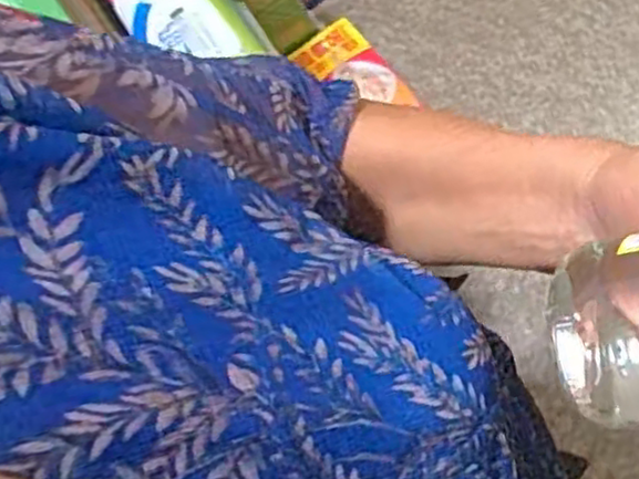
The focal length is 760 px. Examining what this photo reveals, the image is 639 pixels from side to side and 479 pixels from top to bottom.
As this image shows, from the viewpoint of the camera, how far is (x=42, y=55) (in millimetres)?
236

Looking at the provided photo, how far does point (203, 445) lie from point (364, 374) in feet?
0.185

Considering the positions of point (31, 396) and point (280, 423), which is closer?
point (31, 396)

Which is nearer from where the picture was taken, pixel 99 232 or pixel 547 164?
pixel 99 232

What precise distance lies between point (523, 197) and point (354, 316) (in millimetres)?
91

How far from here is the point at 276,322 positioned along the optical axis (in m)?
0.244

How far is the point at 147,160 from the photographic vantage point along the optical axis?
0.781 feet

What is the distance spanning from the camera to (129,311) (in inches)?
8.80

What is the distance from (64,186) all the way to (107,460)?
0.073 meters

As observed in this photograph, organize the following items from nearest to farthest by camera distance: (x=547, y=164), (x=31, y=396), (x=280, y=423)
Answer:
(x=31, y=396), (x=280, y=423), (x=547, y=164)

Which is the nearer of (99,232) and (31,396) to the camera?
(31,396)

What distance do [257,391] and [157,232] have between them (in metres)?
0.054

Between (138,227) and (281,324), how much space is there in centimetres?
4.9

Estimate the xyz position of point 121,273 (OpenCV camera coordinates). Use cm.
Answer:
(-4.9, 0.9, 22.6)

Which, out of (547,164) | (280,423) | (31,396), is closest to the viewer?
(31,396)

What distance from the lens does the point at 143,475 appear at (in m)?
0.209

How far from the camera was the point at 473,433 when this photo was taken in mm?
261

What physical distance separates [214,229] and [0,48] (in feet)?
0.241

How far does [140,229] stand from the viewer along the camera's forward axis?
0.237 m

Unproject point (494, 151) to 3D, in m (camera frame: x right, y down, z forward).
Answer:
(0.074, -0.038, 0.314)

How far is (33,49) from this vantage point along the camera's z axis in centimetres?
23.7

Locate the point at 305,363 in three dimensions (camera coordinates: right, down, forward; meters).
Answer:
(-0.002, 0.038, 0.245)

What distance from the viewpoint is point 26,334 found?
0.211m
